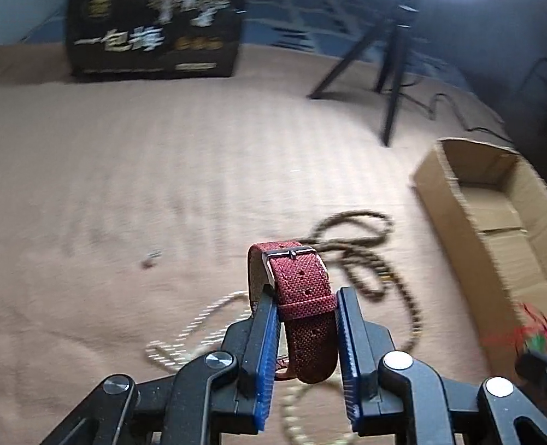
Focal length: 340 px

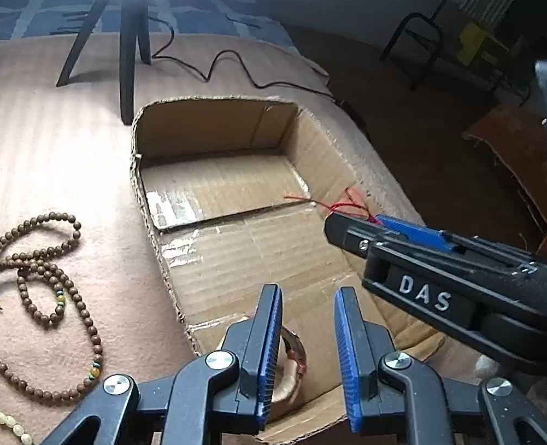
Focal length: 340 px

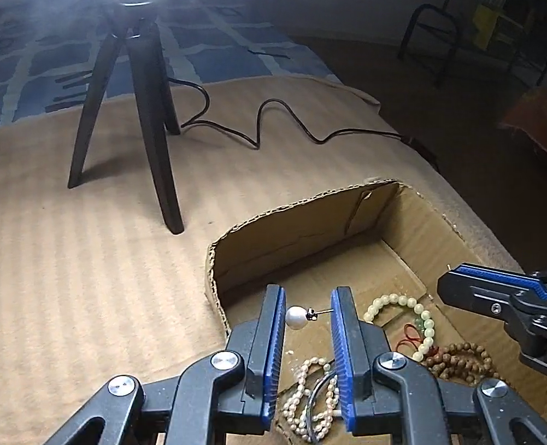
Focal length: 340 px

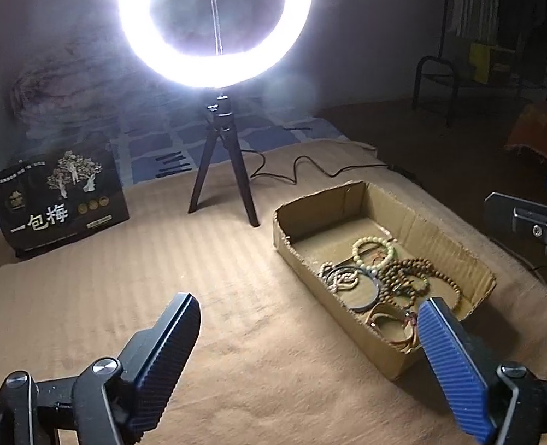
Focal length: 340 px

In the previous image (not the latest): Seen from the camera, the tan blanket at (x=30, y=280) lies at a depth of 20.8 cm.
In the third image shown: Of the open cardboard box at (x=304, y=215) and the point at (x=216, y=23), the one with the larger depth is the point at (x=216, y=23).
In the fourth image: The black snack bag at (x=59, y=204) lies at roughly 47.2 cm from the camera.
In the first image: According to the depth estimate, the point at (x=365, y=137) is 40.0 cm from the camera.
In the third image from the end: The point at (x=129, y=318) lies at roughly 21.0 cm from the camera.
